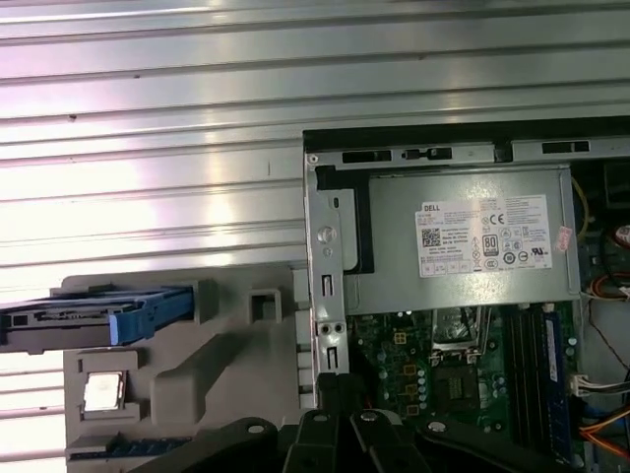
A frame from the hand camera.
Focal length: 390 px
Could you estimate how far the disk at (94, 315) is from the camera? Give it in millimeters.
Approximately 219 millimeters.
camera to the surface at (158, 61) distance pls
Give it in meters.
Looks like 0.39 meters.
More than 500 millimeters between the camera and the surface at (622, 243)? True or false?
false
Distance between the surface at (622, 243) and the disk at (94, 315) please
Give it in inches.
Estimated: 15 inches.
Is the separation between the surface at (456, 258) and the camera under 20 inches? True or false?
true
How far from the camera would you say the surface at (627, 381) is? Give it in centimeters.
32 centimeters or so.
